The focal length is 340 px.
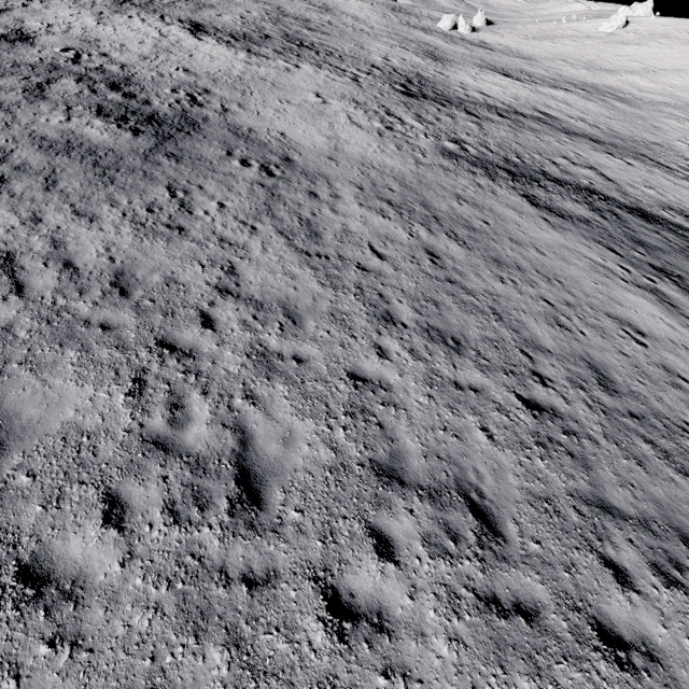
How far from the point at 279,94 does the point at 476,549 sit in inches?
988

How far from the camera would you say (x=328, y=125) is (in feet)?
61.9

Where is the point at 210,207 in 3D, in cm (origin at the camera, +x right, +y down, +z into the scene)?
(-436, -447, 1121)

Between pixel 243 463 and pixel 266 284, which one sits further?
pixel 266 284

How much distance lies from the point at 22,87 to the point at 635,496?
25610mm

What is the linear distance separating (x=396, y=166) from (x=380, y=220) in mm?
5708

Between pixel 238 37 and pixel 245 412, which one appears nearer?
pixel 245 412

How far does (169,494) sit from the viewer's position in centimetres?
542

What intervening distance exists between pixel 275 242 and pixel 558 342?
8.74 metres

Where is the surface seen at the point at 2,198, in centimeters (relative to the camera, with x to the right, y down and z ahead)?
(-953, -407, 961)

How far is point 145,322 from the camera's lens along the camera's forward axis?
761cm

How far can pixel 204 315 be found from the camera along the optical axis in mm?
8031

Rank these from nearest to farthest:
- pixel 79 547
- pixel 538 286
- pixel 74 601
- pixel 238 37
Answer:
1. pixel 74 601
2. pixel 79 547
3. pixel 538 286
4. pixel 238 37

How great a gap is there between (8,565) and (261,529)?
10.6 feet

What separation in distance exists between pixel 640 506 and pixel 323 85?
28919 mm

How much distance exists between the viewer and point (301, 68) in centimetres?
2697

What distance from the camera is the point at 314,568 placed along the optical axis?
511 centimetres

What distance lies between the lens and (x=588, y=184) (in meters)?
20.0

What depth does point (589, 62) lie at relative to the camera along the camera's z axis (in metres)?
54.3

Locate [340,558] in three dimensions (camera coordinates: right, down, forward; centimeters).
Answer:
(-6, 326, 526)

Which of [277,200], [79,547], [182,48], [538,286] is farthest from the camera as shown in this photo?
[182,48]

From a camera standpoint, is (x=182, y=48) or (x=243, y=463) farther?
(x=182, y=48)

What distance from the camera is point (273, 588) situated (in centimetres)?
487
